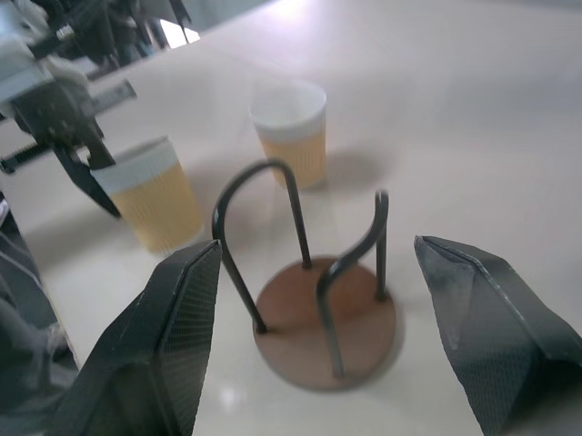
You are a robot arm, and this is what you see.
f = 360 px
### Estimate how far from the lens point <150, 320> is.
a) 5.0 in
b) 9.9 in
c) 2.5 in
c) 2.5 in

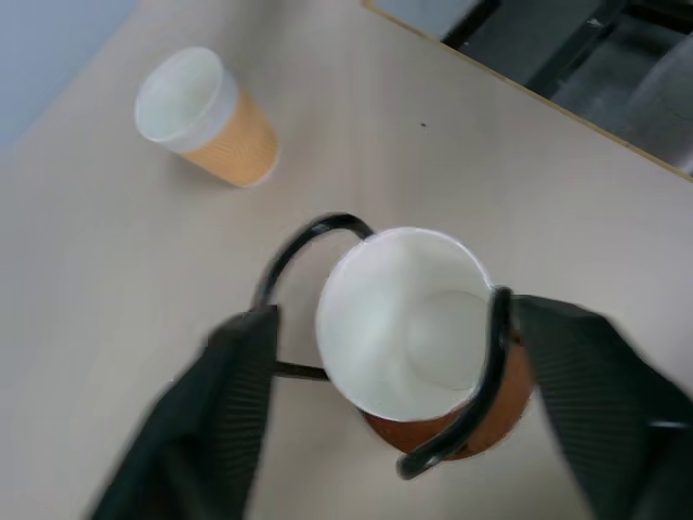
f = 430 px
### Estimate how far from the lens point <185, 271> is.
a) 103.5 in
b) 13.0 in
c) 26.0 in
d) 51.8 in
b) 13.0 in

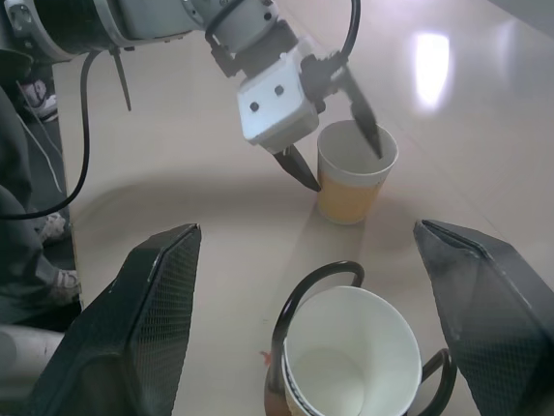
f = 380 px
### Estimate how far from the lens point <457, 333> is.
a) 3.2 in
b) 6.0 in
a) 3.2 in

